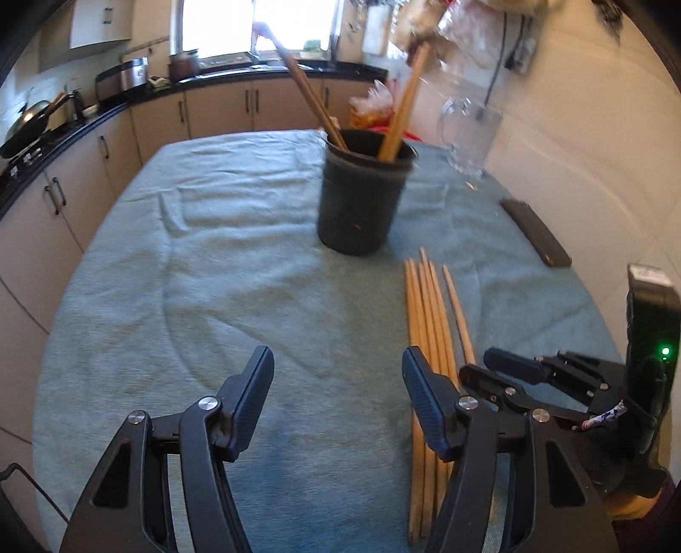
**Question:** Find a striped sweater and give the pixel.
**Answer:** The camera can't see the striped sweater from here.

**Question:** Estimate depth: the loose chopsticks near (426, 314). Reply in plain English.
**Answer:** Maybe 21.1 centimetres.

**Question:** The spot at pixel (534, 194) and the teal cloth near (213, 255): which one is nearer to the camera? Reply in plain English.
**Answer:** The teal cloth near (213, 255), by the look of it.

